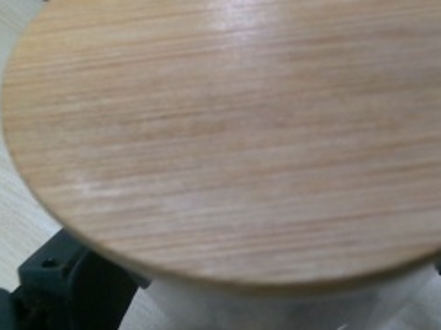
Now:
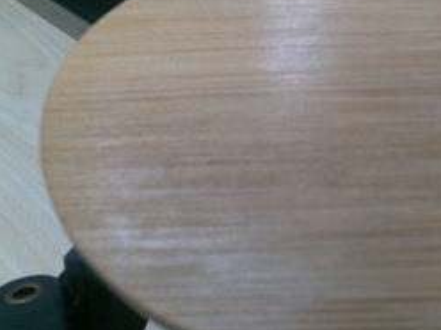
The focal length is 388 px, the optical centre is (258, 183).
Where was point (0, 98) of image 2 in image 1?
out of view
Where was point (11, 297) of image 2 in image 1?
on the gripper
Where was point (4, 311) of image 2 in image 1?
on the gripper
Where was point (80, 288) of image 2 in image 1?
on the gripper
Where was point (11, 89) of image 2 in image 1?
out of view
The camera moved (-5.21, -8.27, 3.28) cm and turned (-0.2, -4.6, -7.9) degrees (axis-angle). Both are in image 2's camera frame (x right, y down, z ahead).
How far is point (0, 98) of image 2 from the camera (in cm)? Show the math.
Same point in image 1: out of view, so can't triangulate
Estimated depth ~ 19.7 cm
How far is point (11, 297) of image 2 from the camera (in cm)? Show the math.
Same point in image 1: it moves with the camera, so can't triangulate
Estimated depth ~ 7.2 cm
